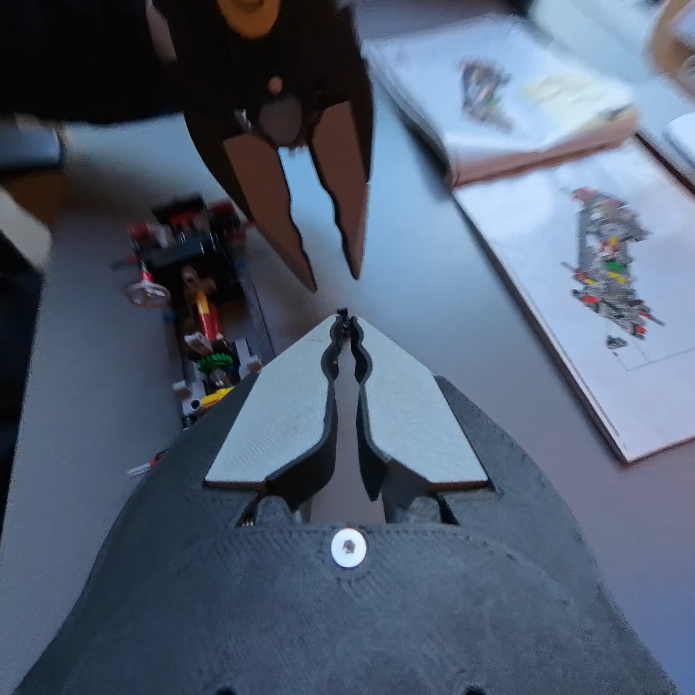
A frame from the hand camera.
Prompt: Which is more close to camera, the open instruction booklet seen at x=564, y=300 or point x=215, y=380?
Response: Closer: point x=215, y=380

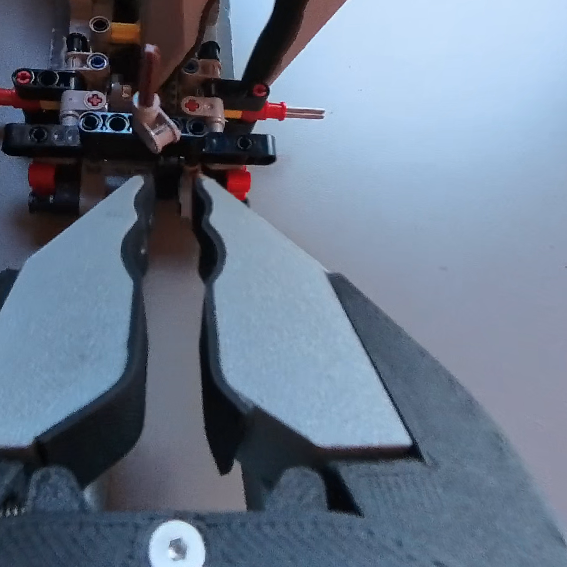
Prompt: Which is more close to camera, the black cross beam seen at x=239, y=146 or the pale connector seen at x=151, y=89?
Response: Closer: the pale connector

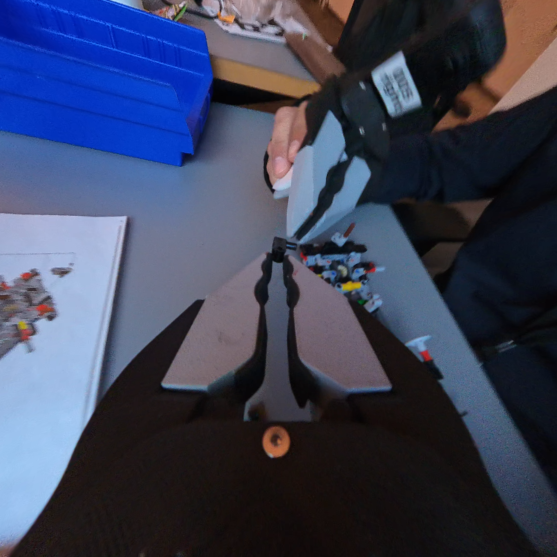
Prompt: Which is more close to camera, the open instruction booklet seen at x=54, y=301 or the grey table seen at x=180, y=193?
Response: Closer: the open instruction booklet

